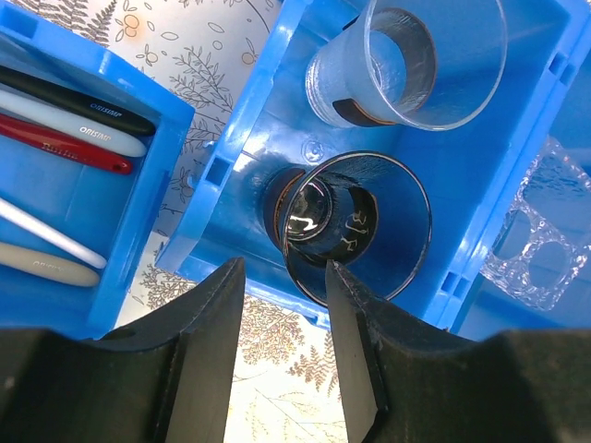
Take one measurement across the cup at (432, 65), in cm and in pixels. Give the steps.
Physical span ≈ 12.4 cm
Opposite edges: (308, 65), (504, 65)
Span in pixels = 504 − 308 = 196 px
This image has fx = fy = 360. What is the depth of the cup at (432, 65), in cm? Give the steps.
Distance = focal length × physical span / span in pixels = 360 × 12.4 / 196 = 22.8 cm
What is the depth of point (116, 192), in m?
0.25
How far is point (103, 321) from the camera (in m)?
0.21
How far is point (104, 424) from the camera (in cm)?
4.4
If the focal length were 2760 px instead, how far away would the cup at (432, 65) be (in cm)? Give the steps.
Distance = focal length × physical span / span in pixels = 2760 × 12.4 / 196 = 174.6 cm
